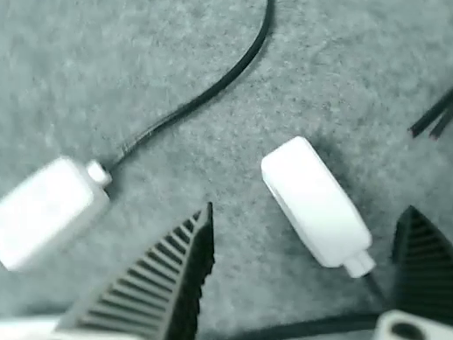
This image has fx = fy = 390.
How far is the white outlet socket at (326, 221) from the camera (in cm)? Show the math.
Actual size ≈ 5.9 cm
Opposite edges: (278, 148), (363, 276)
Size in pixels = √((363 - 278)² + (276 - 148)²) = 154 px
Depth = focal length × actual size / size in pixels = 390 × 5.9 / 154 = 14.9 cm
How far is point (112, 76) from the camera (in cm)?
22.4
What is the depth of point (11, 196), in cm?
18.6
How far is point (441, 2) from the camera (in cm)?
19.9
